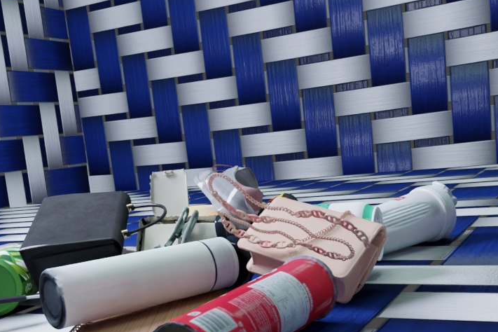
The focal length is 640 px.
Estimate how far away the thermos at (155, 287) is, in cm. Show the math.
Edges: (40, 301), (247, 262)
True size across the line of sight ≈ 24.3 cm
Apparent size = √((247 - 40)² + (301 - 262)²) = 211 px
Depth = focal length × true size / apparent size = 640 × 24.3 / 211 = 73.7 cm
